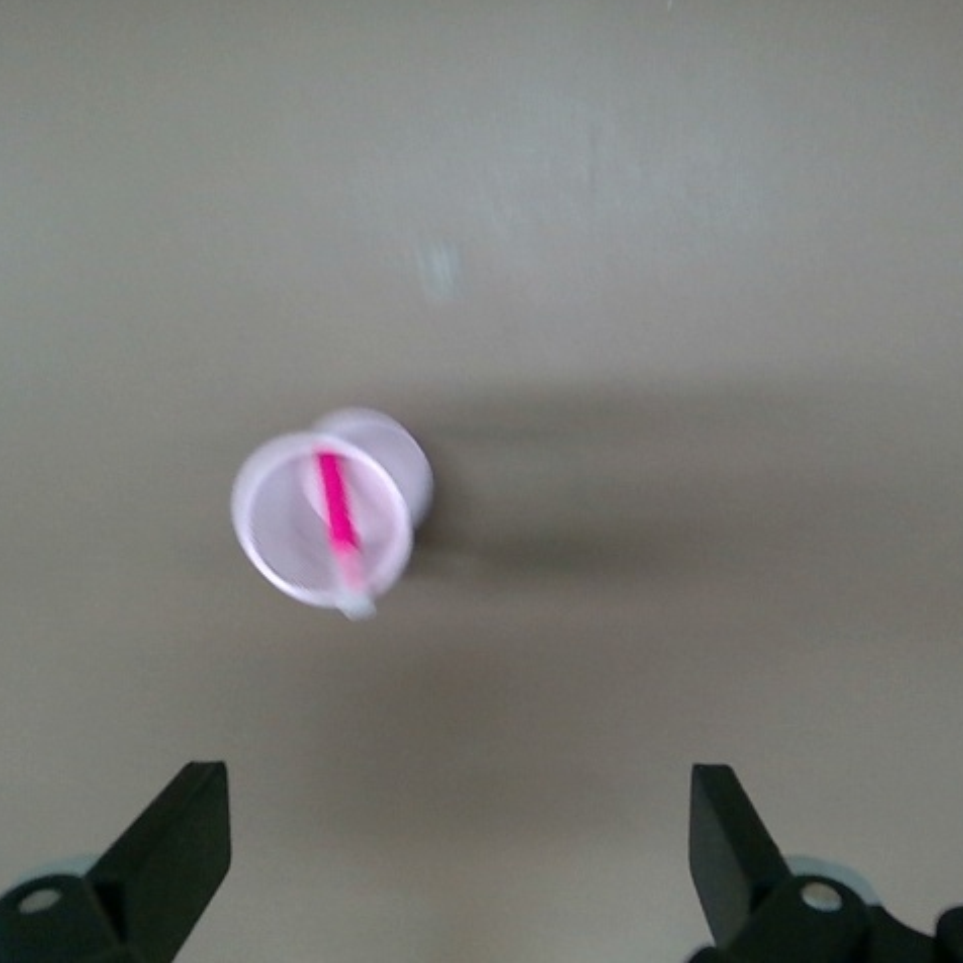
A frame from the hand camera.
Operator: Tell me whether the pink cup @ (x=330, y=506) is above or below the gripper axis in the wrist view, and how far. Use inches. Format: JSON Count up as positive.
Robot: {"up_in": 1.0}
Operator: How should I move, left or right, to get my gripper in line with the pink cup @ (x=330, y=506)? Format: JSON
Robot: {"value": "left"}
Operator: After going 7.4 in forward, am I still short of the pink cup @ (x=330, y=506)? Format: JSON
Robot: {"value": true}
